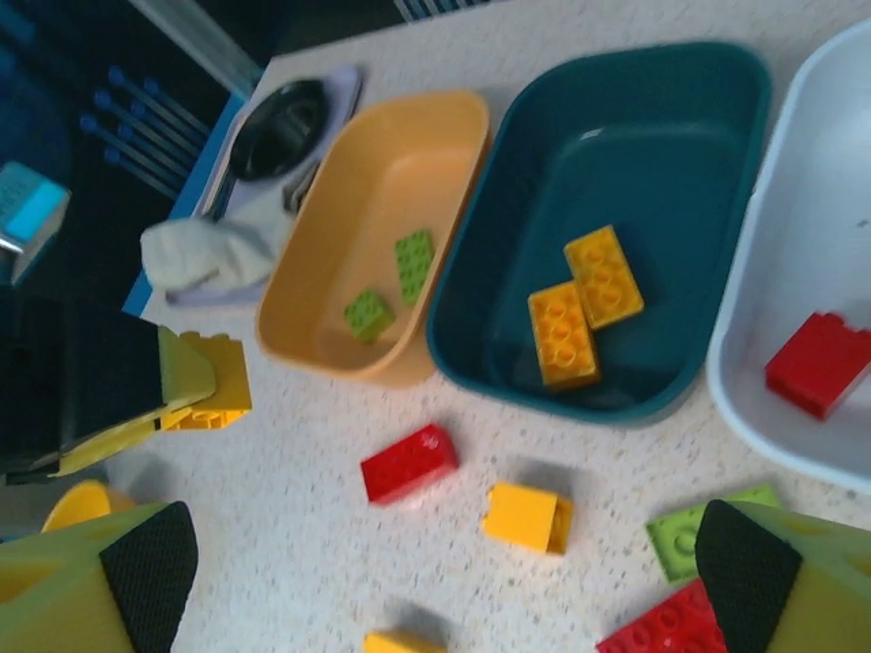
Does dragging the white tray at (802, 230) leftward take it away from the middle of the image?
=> no
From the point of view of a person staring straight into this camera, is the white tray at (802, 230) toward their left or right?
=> left
